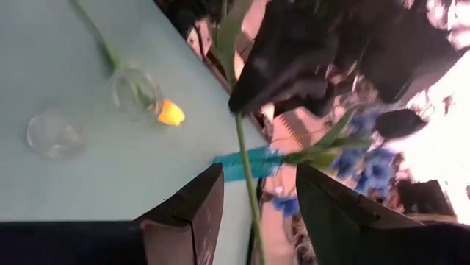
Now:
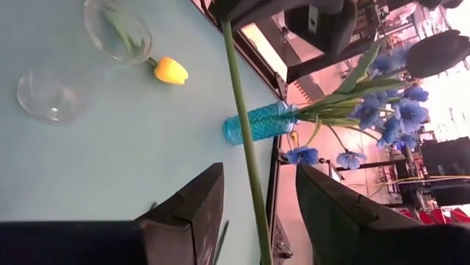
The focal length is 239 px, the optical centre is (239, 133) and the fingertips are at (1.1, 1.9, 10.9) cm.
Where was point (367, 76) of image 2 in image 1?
[344, 133]
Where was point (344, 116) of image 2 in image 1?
[324, 164]
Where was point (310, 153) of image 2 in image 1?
[292, 202]
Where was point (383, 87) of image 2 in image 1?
[357, 145]
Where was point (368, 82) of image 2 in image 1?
[345, 138]
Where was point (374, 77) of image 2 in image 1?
[350, 134]
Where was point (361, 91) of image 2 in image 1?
[339, 145]
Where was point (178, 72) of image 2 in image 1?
[175, 115]
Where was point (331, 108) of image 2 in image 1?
[313, 157]
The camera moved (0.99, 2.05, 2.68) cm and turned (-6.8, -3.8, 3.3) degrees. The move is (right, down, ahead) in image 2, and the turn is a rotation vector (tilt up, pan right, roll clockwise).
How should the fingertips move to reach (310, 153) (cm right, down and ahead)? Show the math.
In image 1: (292, 202)
Lens distortion: small
Corrected for the turn = (292, 202) rotated by (6.8, 3.8, -3.3) degrees = (310, 170)
Disparity in y = 170 - 153 = 17 px
Pixels from centre = 170 - 133 = 37 px
Depth = (focal length * move down - pixels from centre * move ahead) / disparity = (239 * 2.05 - 37 * 2.68) / 17 = (489.95 - 99.16) / 17 = 390.79 / 17 = 23.0 cm
Right of the camera = (x - centre x) * depth / focal length = (310 - 239) * 23.0 / 239 = 6.8 cm
Down from the camera = (y - centre y) * depth / focal length = (153 - 133) * 23.0 / 239 = 1.9 cm
Offset = (right, down, depth) - fingertips = (6.8, 1.9, 23.0) - (1.1, 1.9, 10.9) = (5.7, 0.0, 12.1) cm
Between the fingers? no
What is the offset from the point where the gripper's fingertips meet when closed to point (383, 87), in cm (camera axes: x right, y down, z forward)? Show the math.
In image 1: (357, 145)
Lens distortion: small
Corrected for the turn = (357, 145) rotated by (6.8, 3.8, -3.3) degrees = (377, 109)
Disparity in y = 109 - 87 = 22 px
Pixels from centre = 109 - 133 = -24 px
Depth = (focal length * move down - pixels from centre * move ahead) / disparity = (239 * 2.05 - (-24) * 2.68) / 22 = (489.95 - (-64.32)) / 22 = 554.27 / 22 = 25.2 cm
Right of the camera ~ 15.4 cm
Down from the camera ~ -5.0 cm
Offset = (right, down, depth) - fingertips = (15.4, -5.0, 25.2) - (1.1, 1.9, 10.9) = (14.3, -6.9, 14.3) cm
Between the fingers? no
